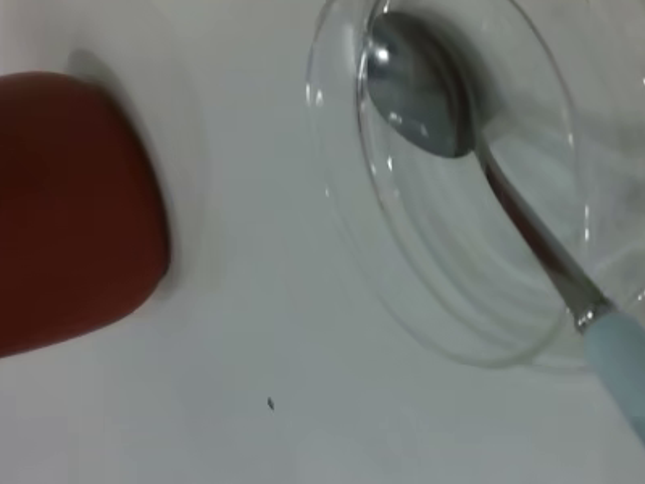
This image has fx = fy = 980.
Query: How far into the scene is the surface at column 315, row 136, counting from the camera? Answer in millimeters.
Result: 244 mm
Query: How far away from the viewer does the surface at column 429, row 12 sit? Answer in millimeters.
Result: 192 mm
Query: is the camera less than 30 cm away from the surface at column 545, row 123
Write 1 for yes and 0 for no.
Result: 1
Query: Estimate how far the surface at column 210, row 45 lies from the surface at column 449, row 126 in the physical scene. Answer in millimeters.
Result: 108 mm
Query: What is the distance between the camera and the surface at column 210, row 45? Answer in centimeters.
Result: 27.7 cm
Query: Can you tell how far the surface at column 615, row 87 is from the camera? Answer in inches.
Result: 6.3 in
